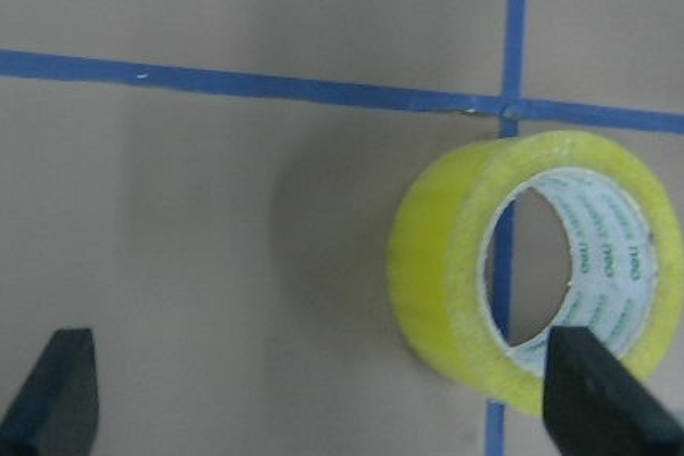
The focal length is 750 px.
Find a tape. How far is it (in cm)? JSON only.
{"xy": [611, 204], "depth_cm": 30.8}
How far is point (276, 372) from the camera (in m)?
0.31
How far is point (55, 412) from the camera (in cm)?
11.7
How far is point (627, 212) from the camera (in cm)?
30.4
